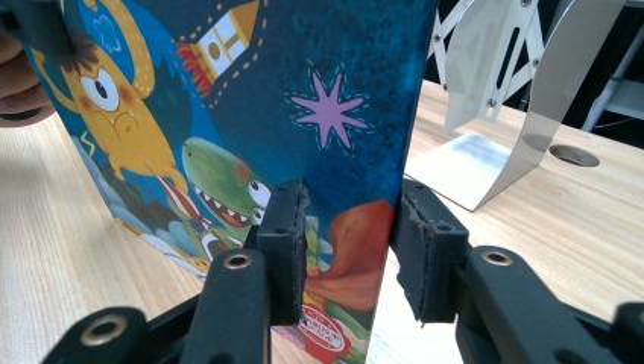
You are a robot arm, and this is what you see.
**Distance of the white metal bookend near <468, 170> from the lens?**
33.2 cm

